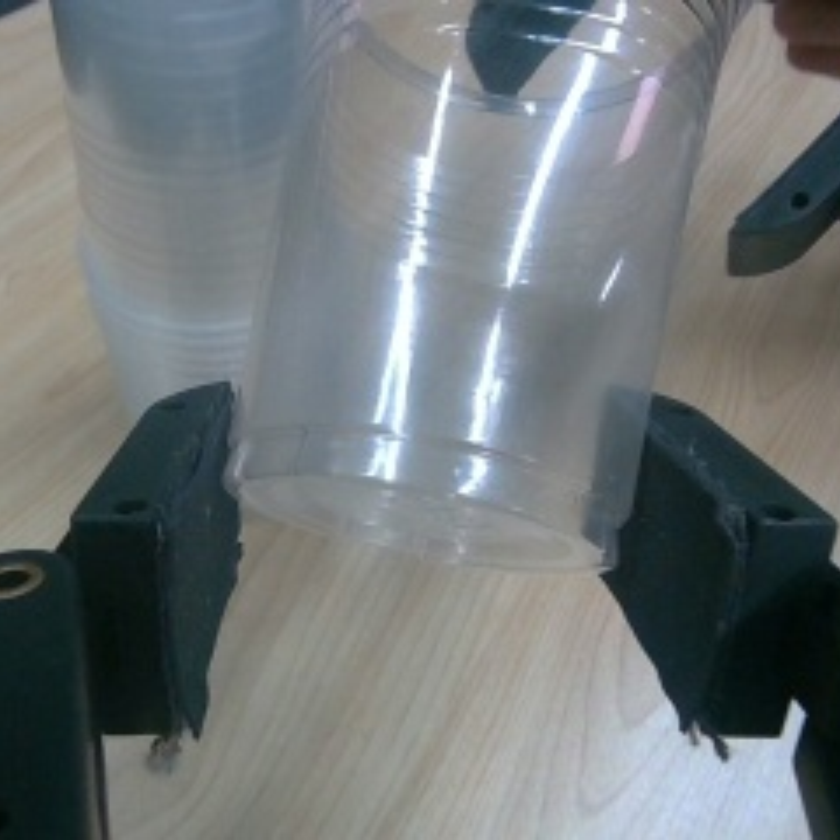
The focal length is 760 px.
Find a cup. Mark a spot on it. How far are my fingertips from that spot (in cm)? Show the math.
Where the fingertips would meet: pixel (411, 471), depth ≈ 11.4 cm
Cup: pixel (463, 316), depth ≈ 8.0 cm
Forward = object depth - fingertip depth = 8.0 - 11.4 = -3.4 cm
Right of the fingertips ≈ 0.3 cm
Down from the fingertips ≈ -1.8 cm
Straight-line distance = √(forward² + right² + down²) = √((-3.4)² + 0.3² + (-1.8)²) = 3.9 cm
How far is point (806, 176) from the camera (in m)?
0.134
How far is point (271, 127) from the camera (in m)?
0.159
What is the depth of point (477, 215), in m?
0.081
